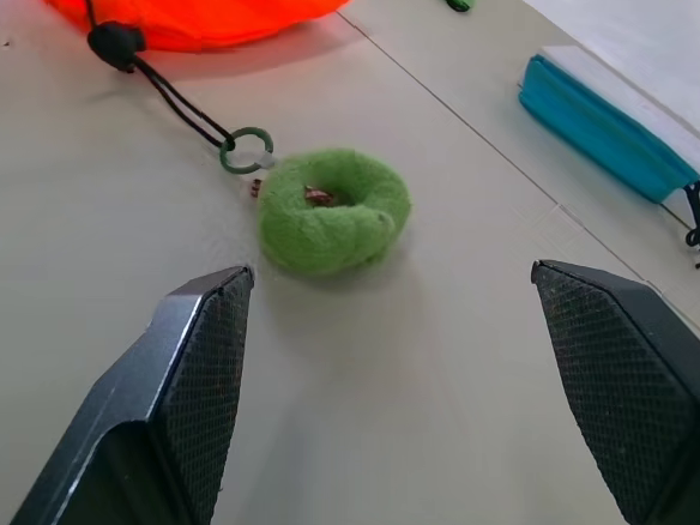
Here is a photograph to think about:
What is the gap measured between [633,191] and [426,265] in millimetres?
231

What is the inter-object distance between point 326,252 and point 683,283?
0.25 meters

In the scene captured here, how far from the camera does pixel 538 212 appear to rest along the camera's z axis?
28.9 cm

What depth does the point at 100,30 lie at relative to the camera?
196 mm

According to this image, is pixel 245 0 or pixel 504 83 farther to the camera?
pixel 504 83

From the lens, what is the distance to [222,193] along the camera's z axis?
19.6 cm

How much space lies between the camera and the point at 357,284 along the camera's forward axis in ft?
0.62

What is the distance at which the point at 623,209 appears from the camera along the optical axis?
0.33 meters

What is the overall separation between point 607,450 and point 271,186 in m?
0.14

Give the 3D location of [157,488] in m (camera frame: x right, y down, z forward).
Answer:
(-0.026, 0.030, 0.062)

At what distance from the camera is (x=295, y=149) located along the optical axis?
0.23 metres

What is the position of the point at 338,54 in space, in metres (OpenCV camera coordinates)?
(-0.008, -0.141, 0.318)

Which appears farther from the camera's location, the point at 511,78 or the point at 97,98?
the point at 511,78

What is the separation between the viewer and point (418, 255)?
0.21m

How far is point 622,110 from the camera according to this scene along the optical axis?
317mm

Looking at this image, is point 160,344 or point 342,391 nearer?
point 160,344

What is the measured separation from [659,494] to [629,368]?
0.02 metres

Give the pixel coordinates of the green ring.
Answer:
(332,207)
